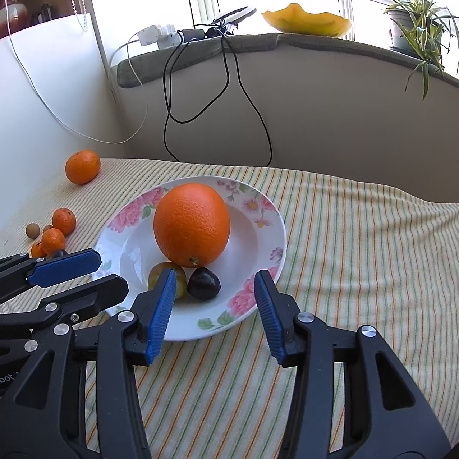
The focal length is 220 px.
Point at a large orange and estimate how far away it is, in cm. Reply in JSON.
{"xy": [192, 216], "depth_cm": 15.8}
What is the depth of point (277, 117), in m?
0.40
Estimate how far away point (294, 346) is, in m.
0.06
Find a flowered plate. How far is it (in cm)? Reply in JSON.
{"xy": [128, 250], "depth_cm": 20.7}
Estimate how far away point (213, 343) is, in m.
0.15
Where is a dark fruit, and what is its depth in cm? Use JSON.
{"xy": [204, 286], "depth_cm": 15.9}
